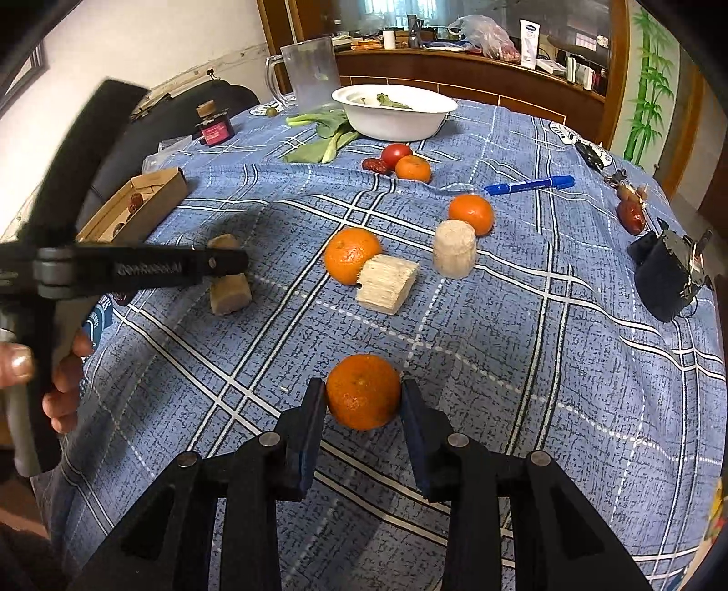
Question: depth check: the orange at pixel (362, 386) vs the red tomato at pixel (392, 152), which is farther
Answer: red tomato

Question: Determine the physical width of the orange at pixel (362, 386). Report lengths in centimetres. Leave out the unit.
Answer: 3.0

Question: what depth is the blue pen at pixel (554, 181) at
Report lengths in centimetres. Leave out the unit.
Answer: 21.4

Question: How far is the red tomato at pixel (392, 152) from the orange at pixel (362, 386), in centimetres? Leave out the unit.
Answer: 22.2

